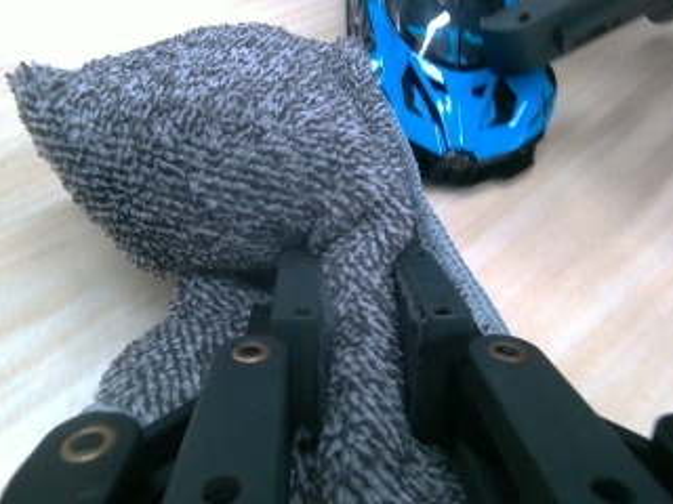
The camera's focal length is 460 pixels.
Pick the nearer of the spot at pixel column 173, row 345 and the car at column 463, row 95.
[a] the spot at pixel column 173, row 345
[b] the car at column 463, row 95
=> [a] the spot at pixel column 173, row 345
Is it the cloth at column 221, row 158 or the spot at pixel column 549, row 22 that's closer to the camera?
[a] the cloth at column 221, row 158
[b] the spot at pixel column 549, row 22
=> [a] the cloth at column 221, row 158
Work out how far the spot at pixel column 642, row 431 is from the camera's viewpoint.
[a] 6.7 centimeters
[b] 12.5 centimeters
[c] 23.4 centimeters
=> [b] 12.5 centimeters
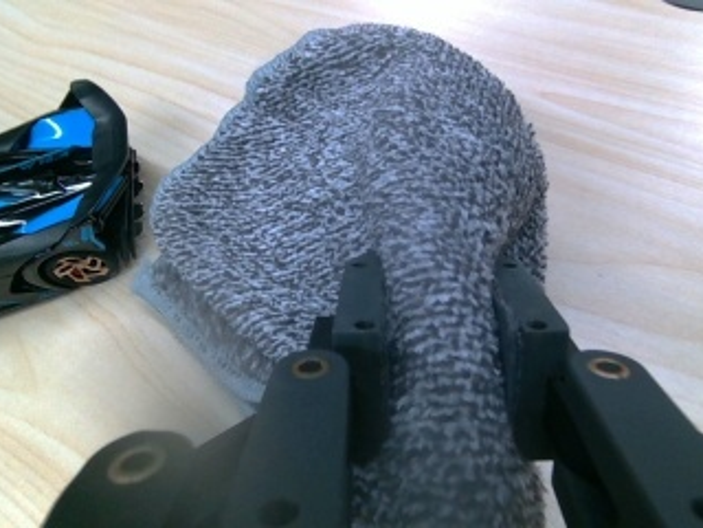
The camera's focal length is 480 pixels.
Pick the nearer of the spot at pixel column 622, row 47 and the grey knitted cloth at column 363, row 166.
[a] the spot at pixel column 622, row 47
[b] the grey knitted cloth at column 363, row 166
=> [b] the grey knitted cloth at column 363, row 166
Is it the spot at pixel column 581, row 67 or the spot at pixel column 552, row 225 that's closer to the camera?
[a] the spot at pixel column 552, row 225
[b] the spot at pixel column 581, row 67
=> [a] the spot at pixel column 552, row 225
Work out how far the spot at pixel column 403, row 174 is from the camera's viewpoint.
[a] 19.5 centimeters
[b] 10.9 centimeters
=> [b] 10.9 centimeters
